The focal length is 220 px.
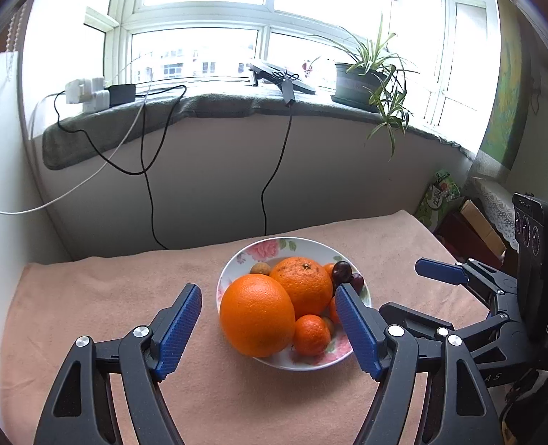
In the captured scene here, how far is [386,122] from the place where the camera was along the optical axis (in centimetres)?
37.4

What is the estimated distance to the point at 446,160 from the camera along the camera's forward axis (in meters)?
0.666

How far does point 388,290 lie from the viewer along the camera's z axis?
0.287m

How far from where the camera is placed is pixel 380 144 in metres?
0.507

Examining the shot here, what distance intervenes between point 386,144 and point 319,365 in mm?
548

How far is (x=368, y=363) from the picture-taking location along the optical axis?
0.066 metres

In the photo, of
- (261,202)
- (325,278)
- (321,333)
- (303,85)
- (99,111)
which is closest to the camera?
(321,333)

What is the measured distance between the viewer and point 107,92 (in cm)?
26.4

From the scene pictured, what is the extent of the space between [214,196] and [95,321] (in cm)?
31.1

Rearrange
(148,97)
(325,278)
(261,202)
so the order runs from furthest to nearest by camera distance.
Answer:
1. (261,202)
2. (148,97)
3. (325,278)

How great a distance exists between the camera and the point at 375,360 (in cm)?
6.2

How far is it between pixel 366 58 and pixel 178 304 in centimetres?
66.6

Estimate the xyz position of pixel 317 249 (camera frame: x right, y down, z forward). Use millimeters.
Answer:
(61, 37, 299)

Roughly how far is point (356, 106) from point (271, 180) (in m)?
0.303

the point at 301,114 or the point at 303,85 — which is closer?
the point at 301,114

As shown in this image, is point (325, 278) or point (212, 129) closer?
point (325, 278)

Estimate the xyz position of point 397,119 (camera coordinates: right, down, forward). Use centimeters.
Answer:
(23.6, -19.6, 34.1)

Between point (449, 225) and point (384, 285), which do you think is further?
point (449, 225)

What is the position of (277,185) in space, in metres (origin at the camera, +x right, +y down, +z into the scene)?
(0.008, -0.078, 0.466)

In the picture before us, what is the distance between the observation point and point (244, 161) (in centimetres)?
40.5

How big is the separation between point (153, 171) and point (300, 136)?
0.288 m

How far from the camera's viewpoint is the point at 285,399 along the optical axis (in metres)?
0.165

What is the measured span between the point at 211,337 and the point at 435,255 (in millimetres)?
426
